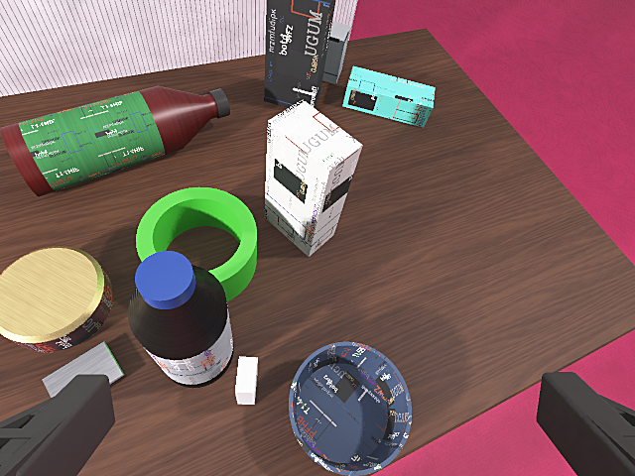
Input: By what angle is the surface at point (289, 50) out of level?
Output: 90°.
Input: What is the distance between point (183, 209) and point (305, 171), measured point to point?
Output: 13 centimetres.
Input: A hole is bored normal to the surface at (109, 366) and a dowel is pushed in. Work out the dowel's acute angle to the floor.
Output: 90°.
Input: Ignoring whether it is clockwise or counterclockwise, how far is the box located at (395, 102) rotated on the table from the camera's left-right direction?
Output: 13°.
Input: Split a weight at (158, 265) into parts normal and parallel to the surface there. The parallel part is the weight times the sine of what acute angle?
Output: 0°.
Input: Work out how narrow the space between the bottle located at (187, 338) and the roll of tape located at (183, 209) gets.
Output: 1 centimetre.
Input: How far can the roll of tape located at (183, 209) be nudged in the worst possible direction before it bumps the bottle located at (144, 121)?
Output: 7 centimetres.
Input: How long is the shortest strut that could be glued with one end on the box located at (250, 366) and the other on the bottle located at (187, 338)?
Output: 1 centimetre.
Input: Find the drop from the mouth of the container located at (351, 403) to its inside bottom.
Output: 4 centimetres.
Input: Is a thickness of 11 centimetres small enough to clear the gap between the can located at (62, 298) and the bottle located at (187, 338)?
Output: No.
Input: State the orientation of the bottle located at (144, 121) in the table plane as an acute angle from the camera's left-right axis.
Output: 32°.
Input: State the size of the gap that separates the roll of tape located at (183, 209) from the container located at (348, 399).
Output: 9 centimetres.
